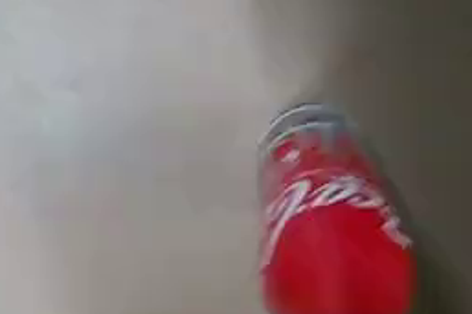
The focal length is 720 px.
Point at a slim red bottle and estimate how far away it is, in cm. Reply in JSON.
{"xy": [335, 254], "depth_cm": 22.0}
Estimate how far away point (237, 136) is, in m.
0.33
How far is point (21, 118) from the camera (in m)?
0.34
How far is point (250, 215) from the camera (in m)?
0.35
